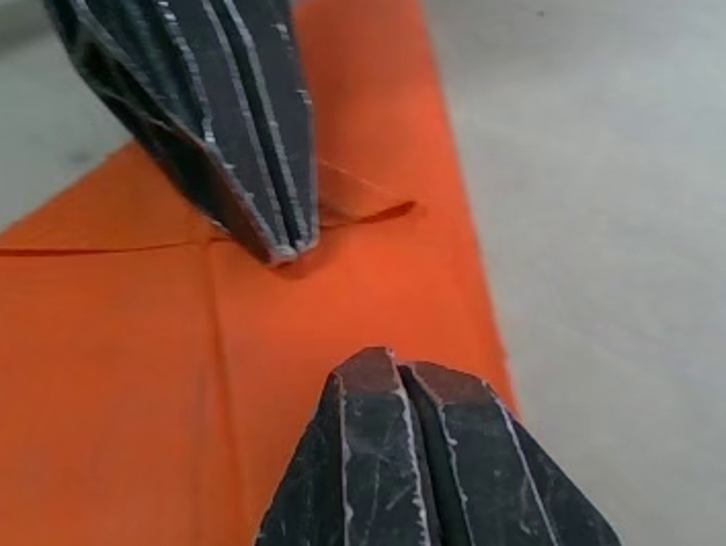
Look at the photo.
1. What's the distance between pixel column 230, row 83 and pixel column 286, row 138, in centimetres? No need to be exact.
1
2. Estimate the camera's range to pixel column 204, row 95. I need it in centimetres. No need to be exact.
10
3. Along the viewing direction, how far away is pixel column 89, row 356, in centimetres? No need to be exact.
10
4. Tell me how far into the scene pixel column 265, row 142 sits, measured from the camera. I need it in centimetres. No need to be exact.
11
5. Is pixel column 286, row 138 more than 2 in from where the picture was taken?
Yes
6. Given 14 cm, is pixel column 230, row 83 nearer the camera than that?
Yes
